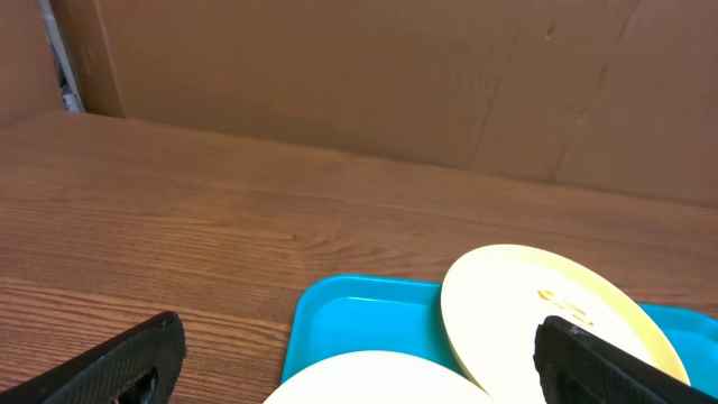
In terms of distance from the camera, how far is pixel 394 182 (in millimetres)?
538

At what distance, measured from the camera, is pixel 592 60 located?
20.07 inches

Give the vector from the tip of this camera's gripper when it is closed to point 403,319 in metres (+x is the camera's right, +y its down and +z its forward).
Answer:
(0.038, 0.067, 0.220)

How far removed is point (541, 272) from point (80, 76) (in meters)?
0.75

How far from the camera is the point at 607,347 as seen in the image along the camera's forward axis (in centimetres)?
7.4

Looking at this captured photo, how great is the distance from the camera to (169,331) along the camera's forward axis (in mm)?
88

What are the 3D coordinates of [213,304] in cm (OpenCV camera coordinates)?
(-12.3, 8.5, 30.3)

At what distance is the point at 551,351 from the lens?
8.8 cm

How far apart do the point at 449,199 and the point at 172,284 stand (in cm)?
36.0

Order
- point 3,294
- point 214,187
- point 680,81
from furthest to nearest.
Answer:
point 680,81, point 214,187, point 3,294

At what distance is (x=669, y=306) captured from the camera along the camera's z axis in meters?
0.38

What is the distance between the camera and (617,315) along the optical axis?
12.41 inches

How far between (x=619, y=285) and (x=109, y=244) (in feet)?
1.75

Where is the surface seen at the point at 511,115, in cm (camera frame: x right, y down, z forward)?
(23.2, -13.6, 56.2)

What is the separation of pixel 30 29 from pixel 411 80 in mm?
608

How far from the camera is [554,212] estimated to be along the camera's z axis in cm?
52.4

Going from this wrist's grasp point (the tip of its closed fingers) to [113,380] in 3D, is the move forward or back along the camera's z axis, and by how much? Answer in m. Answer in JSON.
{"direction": "back", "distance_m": 0.026}

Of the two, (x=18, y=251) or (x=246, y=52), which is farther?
(x=246, y=52)

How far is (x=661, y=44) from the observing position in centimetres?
49.2

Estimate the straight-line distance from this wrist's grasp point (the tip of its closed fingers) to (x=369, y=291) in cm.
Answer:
23.8

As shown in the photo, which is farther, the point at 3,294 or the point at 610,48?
the point at 610,48

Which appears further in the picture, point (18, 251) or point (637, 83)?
point (637, 83)

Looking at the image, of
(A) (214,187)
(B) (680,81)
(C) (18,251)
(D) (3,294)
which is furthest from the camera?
(B) (680,81)

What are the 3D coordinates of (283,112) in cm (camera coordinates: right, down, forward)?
(-12.8, -14.8, 59.9)

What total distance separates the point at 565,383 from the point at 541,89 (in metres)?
0.55

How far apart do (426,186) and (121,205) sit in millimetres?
391

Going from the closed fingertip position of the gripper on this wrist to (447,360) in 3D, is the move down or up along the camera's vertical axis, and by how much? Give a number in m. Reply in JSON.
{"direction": "down", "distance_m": 0.090}
